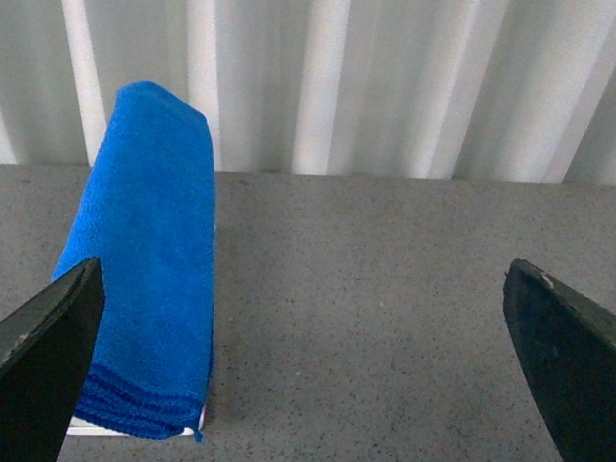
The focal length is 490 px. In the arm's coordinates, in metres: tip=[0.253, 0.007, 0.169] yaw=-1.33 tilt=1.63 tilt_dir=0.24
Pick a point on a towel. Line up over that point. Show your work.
Towel: at (146, 256)
Where the gripper would land: below the image
Offset right in the image ≈ -0.069 m
Offset up in the image ≈ 0.157 m
Image right, in the arm's axes = (cos(yaw), sin(yaw)) = (cos(-1.33), sin(-1.33)) = (0.238, -0.971)
Image up, in the arm's axes = (-sin(yaw), cos(yaw)) = (0.971, 0.238)
Move = offset right · image right + offset up · image up = -0.069 · (0.238, -0.971) + 0.157 · (0.971, 0.238) = (0.136, 0.104) m
Goal = tip + move = (0.253, 0.007) + (0.136, 0.104) = (0.389, 0.111) m
Length of the move = √(0.136² + 0.104²) = 0.171 m
Lined up to begin with (within 0.02 m)? 0.171 ≥ 0.02, so no
